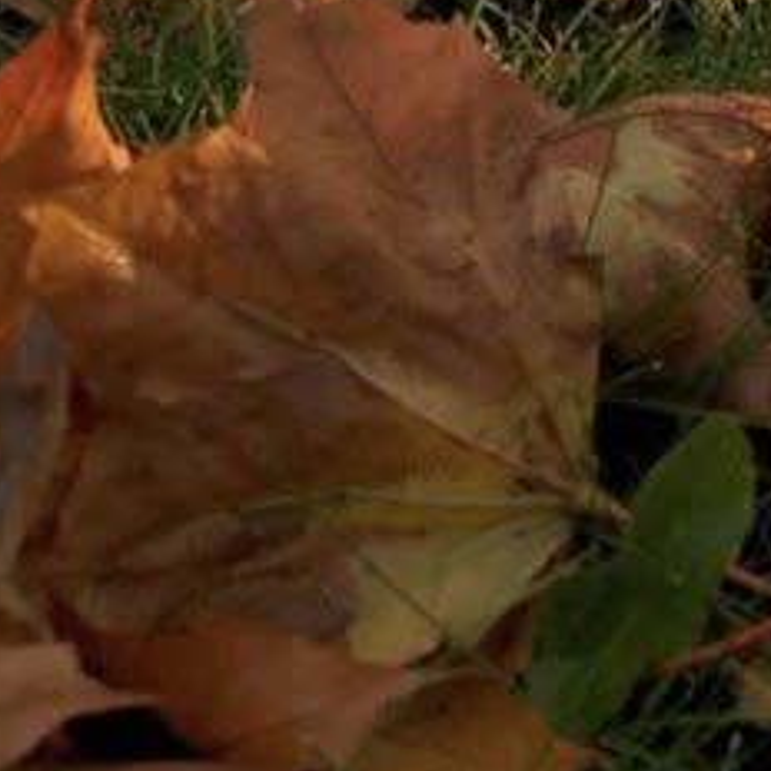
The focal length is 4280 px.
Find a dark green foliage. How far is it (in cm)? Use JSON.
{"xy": [646, 583], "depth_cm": 65.3}
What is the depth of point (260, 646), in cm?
62.3
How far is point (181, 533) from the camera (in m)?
0.639
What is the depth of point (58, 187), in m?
0.636
